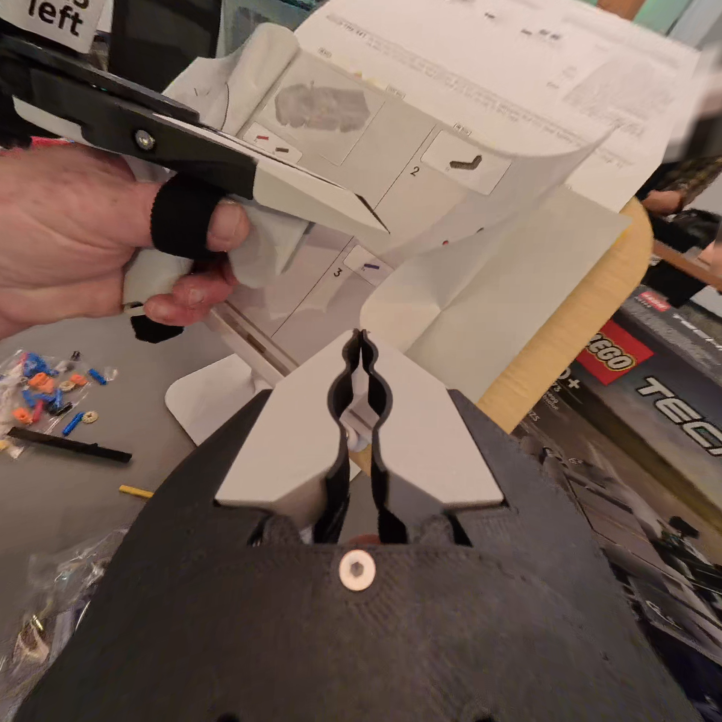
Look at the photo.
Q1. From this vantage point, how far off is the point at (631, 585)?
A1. 26 cm

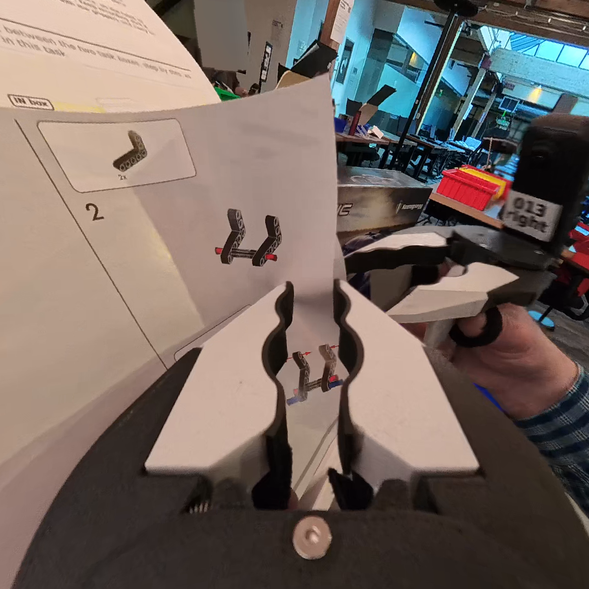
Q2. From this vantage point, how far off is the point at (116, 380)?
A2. 11 cm

